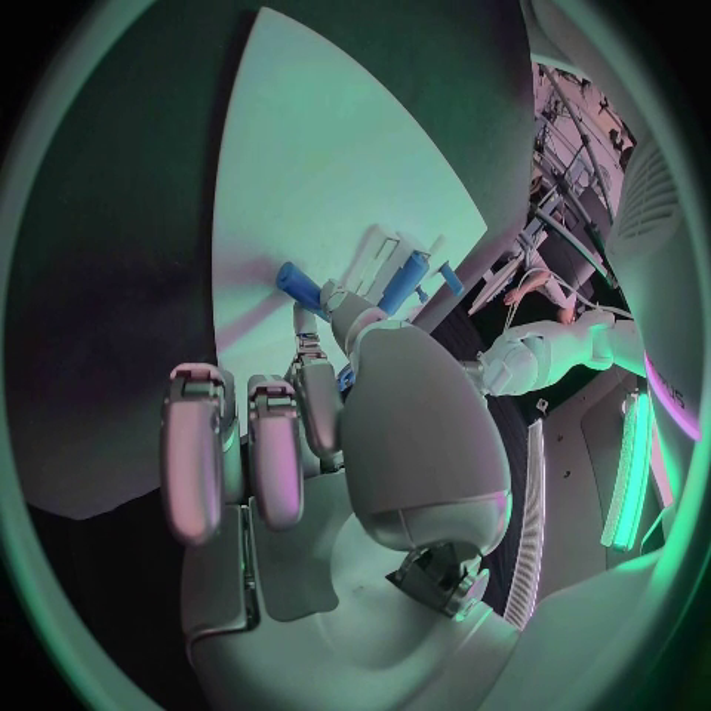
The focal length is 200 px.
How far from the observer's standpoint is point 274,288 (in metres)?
0.127

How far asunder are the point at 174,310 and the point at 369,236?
0.141m

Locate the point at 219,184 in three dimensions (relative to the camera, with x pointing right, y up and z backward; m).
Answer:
(-0.054, 0.057, -0.062)

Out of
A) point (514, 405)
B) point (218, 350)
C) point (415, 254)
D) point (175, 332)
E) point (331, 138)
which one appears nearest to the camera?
point (331, 138)

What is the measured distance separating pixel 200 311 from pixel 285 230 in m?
0.066

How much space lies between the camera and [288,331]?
0.173 m

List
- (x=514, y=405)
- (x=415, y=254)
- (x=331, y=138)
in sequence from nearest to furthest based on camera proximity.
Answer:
(x=331, y=138)
(x=415, y=254)
(x=514, y=405)

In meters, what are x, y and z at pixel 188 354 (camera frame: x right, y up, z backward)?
(-0.116, 0.000, -0.116)

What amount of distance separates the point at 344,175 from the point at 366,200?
26 millimetres

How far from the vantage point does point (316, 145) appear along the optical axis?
0.243 ft

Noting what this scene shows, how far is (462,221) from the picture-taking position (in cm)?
21.1

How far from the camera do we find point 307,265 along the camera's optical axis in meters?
0.131

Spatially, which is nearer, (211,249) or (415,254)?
(211,249)

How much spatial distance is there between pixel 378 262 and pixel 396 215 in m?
0.035

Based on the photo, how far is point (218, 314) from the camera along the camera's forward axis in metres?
0.110

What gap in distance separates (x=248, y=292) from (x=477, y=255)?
457 mm

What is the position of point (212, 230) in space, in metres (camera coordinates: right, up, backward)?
(-0.066, 0.048, -0.076)

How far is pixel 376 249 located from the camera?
145 millimetres

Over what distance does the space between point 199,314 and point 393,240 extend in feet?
0.469

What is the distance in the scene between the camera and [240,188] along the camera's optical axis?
0.226 feet

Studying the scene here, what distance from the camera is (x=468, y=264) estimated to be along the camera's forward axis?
37.9cm

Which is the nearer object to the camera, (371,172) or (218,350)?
(371,172)

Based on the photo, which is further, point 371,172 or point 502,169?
point 502,169
